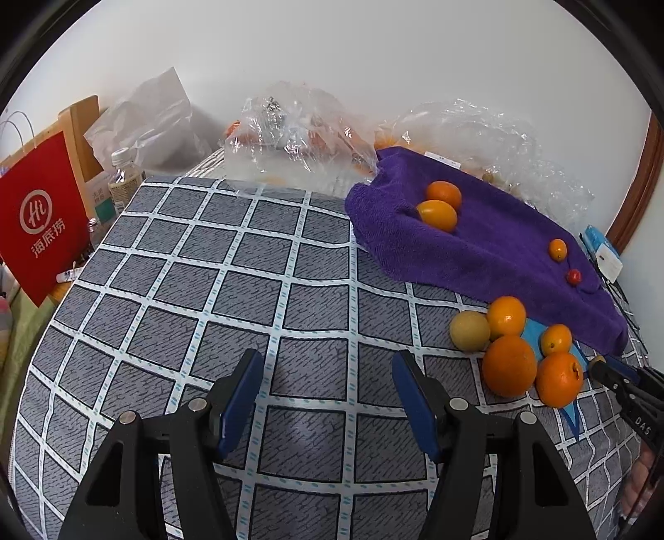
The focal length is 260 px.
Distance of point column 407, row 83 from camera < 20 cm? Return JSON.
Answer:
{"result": false}
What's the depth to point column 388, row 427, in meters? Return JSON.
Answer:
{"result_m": 0.109}
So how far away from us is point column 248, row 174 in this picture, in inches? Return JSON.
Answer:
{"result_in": 8.8}
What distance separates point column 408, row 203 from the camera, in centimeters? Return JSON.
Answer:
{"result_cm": 16.5}
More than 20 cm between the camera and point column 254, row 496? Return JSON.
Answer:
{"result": false}
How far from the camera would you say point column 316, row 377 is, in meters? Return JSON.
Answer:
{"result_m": 0.122}
